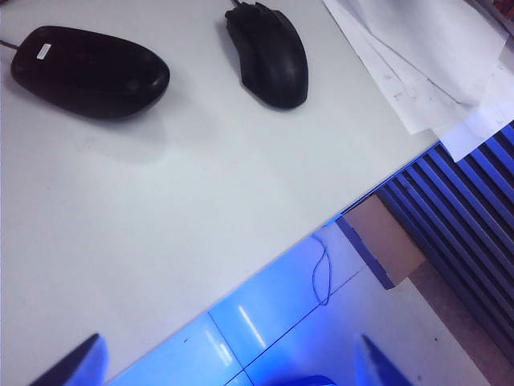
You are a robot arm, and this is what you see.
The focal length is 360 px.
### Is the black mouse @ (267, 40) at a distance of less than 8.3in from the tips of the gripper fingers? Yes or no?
No.

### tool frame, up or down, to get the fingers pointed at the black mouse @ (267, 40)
Up.

